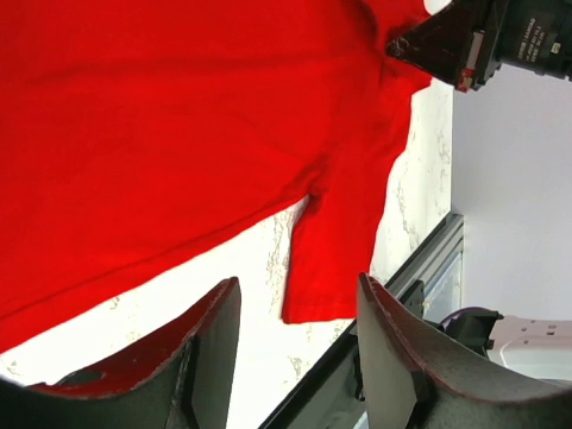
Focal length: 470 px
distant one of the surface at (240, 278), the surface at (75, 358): the surface at (240, 278)
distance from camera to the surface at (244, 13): 0.33 m
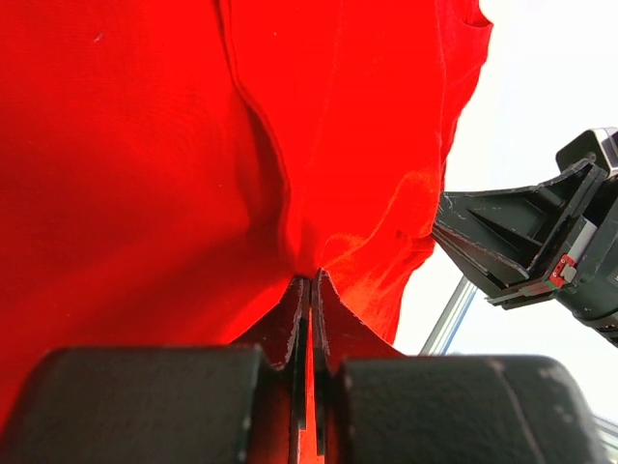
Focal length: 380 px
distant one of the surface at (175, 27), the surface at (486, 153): the surface at (486, 153)
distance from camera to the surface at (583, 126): 0.41 m
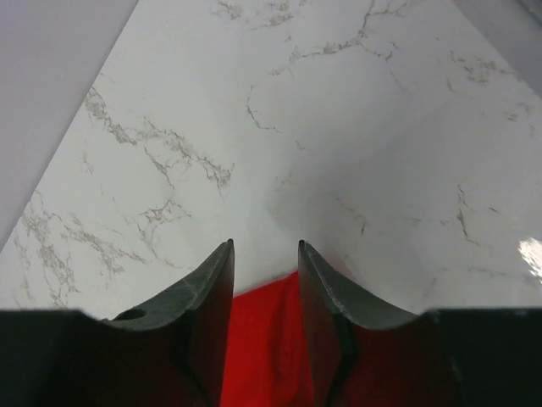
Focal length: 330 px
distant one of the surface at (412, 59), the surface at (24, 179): the surface at (24, 179)
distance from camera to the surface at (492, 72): 0.11 m
